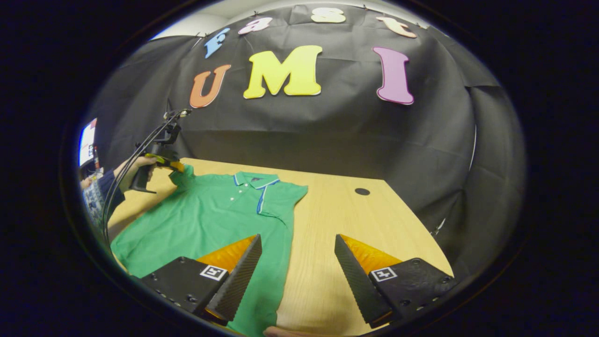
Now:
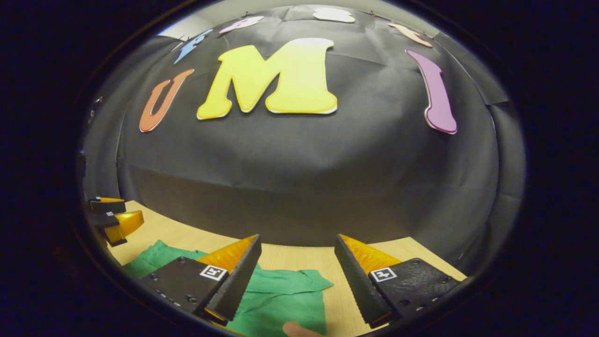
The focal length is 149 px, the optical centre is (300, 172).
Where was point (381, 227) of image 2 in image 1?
hidden
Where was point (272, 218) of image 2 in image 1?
hidden
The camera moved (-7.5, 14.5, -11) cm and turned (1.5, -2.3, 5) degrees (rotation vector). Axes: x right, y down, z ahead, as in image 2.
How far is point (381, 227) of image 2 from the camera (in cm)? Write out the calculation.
Same point in image 1: hidden, so can't triangulate
Estimated depth ≈ 51.0 cm
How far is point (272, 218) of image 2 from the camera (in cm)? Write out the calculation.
Same point in image 1: hidden, so can't triangulate
Estimated depth ≈ 48.8 cm
